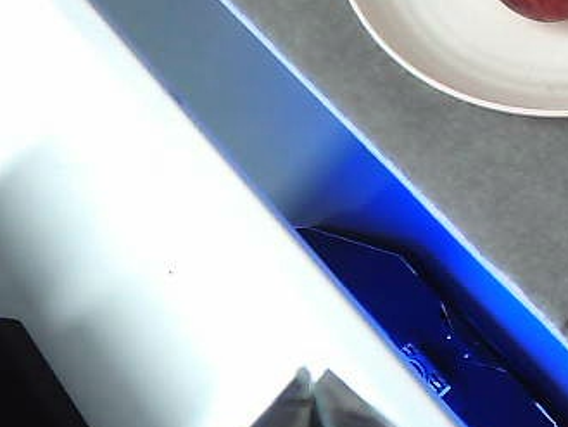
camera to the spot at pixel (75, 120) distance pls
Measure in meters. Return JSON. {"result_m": 0.390}
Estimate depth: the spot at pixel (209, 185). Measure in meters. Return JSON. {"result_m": 0.355}
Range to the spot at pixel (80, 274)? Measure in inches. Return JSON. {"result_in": 14.6}
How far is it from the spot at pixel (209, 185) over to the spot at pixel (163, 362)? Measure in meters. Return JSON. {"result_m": 0.082}
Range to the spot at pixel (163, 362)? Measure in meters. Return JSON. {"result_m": 0.346}
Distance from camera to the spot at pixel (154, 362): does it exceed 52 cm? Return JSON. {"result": false}
